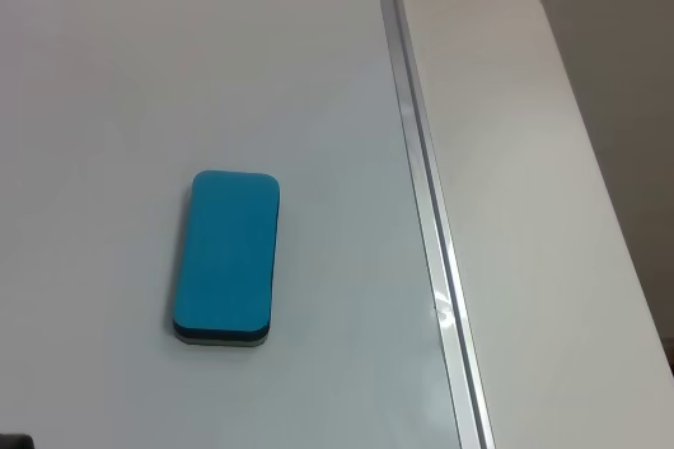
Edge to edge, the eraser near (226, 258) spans 5.4 cm.
